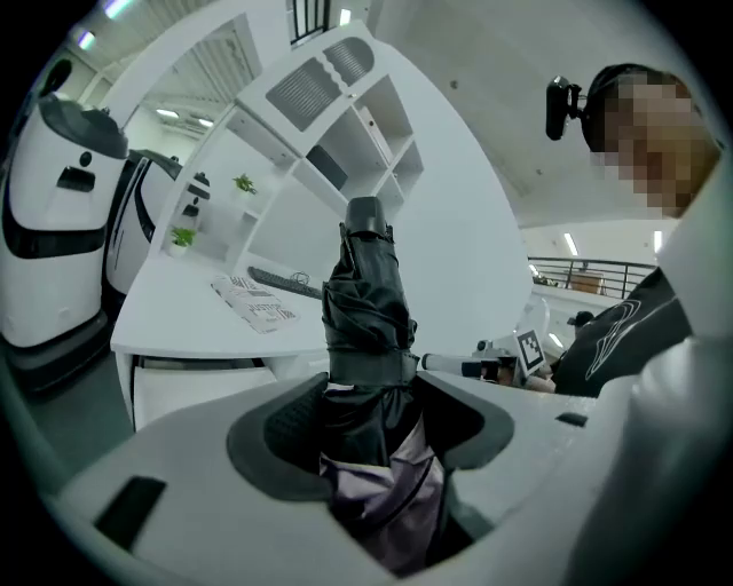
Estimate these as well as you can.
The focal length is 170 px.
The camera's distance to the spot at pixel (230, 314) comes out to 14.5 in.
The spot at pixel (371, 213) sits 4.9 in from the camera.
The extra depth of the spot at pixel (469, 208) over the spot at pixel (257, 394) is 47.6 in.
